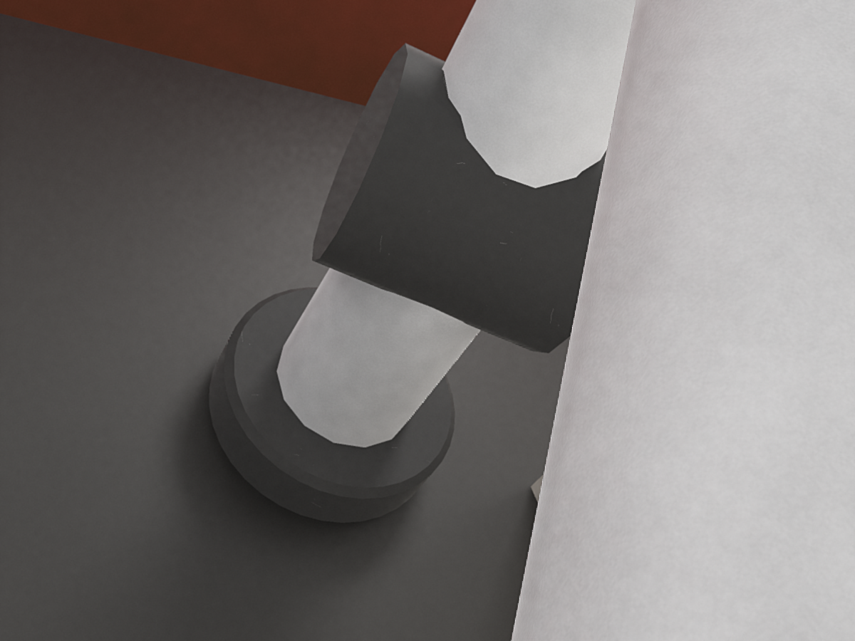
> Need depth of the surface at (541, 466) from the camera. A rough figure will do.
about 671 millimetres
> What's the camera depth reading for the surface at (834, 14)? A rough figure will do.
about 208 millimetres
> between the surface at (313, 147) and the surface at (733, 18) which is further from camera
the surface at (313, 147)
